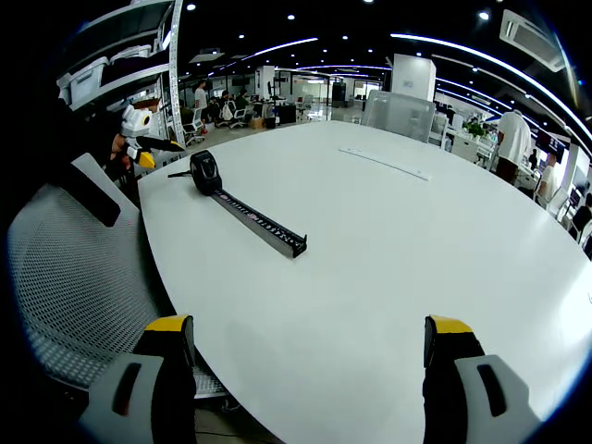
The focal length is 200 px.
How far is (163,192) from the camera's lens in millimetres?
401

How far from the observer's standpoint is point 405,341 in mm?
153

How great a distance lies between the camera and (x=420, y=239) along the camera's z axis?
271 millimetres

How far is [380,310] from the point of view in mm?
185

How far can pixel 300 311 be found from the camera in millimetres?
188

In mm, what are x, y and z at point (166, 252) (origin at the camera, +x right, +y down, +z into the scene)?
(-212, 38, 247)

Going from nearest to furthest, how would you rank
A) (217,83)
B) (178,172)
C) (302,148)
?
1. (178,172)
2. (302,148)
3. (217,83)

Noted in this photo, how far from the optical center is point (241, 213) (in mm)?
303

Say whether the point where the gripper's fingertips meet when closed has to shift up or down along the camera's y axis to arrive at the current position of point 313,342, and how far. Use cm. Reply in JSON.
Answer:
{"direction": "down", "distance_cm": 4.6}

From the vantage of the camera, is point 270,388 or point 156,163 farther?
point 156,163

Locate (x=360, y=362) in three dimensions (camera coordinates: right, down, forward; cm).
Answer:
(5.2, 12.3, 14.3)

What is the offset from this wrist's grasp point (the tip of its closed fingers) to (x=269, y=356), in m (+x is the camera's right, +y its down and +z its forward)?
(-0.035, 0.056, 0.024)

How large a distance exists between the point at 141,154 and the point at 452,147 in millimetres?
3457

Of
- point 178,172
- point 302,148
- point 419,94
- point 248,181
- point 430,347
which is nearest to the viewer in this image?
point 430,347

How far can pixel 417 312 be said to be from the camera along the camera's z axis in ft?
0.58

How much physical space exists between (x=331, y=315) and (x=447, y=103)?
22.293 ft

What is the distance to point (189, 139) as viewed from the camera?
11.209 ft

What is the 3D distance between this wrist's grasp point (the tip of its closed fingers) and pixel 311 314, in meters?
0.07

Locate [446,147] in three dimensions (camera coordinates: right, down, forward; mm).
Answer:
(2268, -1269, 2321)

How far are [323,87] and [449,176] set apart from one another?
6.16 m

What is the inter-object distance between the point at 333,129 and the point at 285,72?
236.12 inches

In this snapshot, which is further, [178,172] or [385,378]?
[178,172]

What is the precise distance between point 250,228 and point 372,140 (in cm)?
71.7

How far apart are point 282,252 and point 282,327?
4.02 inches

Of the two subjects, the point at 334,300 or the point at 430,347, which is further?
the point at 334,300

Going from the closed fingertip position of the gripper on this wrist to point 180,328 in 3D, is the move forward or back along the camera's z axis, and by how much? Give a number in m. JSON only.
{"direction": "back", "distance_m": 0.047}

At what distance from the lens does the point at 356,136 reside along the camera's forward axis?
0.79 meters
